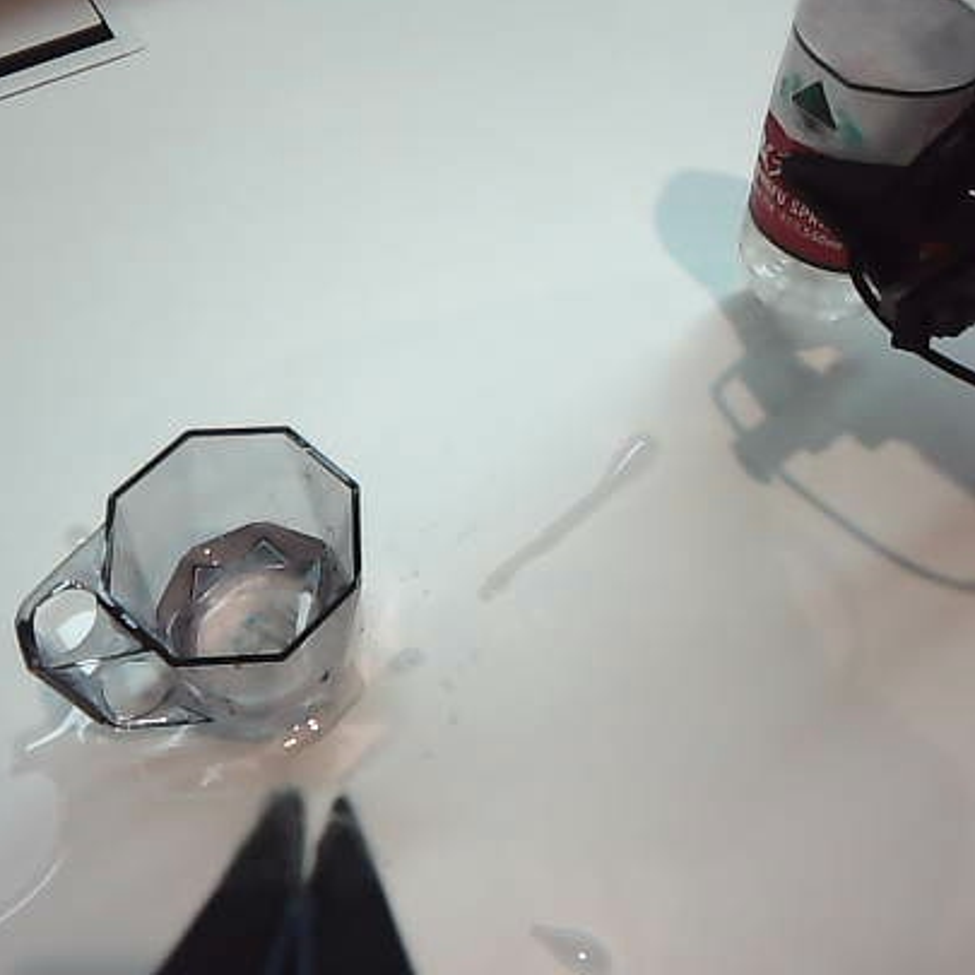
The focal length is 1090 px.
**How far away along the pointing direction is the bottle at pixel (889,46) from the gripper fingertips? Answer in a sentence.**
For the fingertips to be even with the bottle at pixel (889,46), the arm must advance 30.5 cm.

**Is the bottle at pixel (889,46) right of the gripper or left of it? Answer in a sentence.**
The side of the gripper that the bottle at pixel (889,46) is on is the right.

